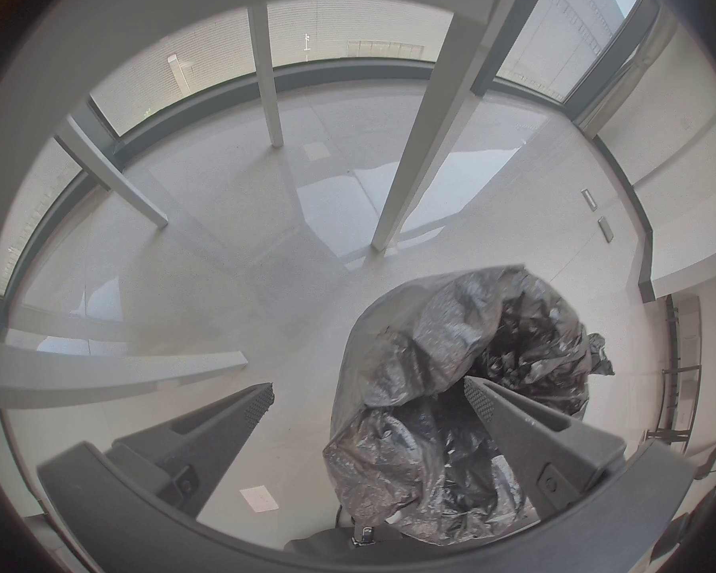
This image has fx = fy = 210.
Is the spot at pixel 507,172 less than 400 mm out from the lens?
No
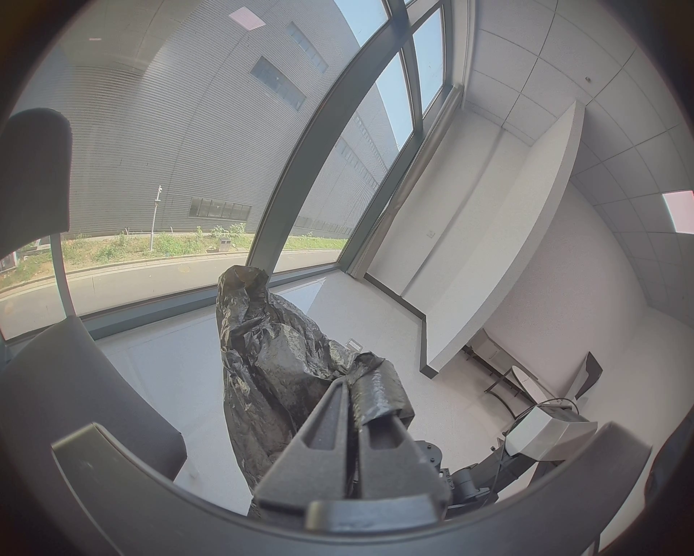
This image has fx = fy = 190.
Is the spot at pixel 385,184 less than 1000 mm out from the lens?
No
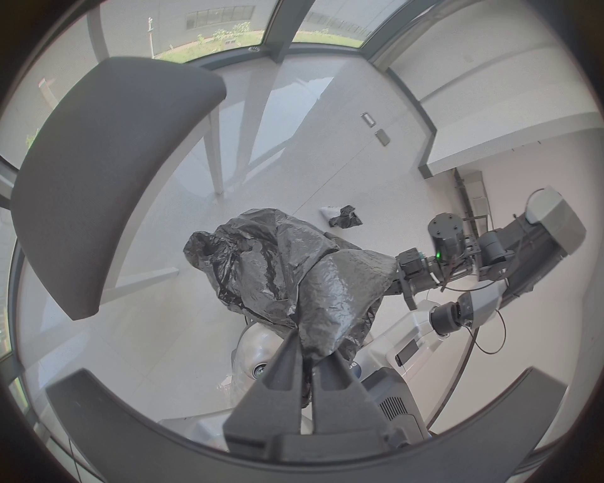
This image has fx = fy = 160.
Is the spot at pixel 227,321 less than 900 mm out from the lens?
Yes
